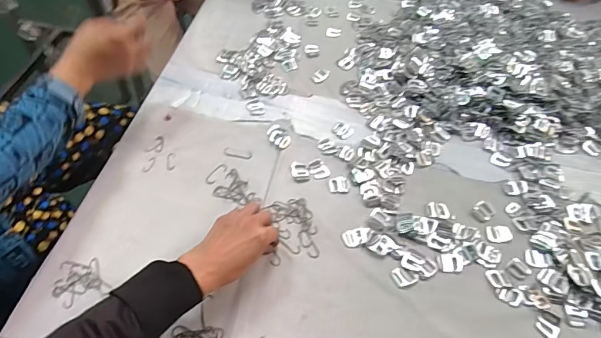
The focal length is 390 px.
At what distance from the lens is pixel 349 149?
65.4 cm

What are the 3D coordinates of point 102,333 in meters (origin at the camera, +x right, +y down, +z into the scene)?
(-0.177, 0.147, 0.340)

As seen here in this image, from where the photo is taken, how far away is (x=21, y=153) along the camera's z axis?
1.387 ft

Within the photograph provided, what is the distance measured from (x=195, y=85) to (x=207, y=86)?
2.2 centimetres

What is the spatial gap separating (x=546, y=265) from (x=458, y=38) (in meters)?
0.459

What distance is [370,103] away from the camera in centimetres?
72.0

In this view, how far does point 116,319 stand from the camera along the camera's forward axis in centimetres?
35.3

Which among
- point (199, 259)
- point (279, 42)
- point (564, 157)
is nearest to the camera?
point (199, 259)

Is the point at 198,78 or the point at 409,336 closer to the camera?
the point at 409,336

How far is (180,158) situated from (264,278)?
0.782 feet

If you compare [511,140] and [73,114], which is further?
[511,140]

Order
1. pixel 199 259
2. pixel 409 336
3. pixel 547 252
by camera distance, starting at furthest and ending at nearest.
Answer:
pixel 547 252, pixel 409 336, pixel 199 259

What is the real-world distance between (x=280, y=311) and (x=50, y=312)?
27.7cm

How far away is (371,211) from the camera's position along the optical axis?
0.588 metres

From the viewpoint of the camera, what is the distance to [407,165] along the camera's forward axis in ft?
2.112

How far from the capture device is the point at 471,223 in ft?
1.953

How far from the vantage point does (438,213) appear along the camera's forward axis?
0.601 m

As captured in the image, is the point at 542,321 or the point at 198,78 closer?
the point at 542,321

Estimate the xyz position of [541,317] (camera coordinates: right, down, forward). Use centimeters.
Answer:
(31.1, 19.1, 52.1)

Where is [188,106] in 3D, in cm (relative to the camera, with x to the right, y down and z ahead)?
(-20.0, -11.2, 67.7)

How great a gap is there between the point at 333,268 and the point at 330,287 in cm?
2.6

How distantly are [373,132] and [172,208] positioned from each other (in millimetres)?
357

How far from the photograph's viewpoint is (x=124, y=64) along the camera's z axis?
552 mm
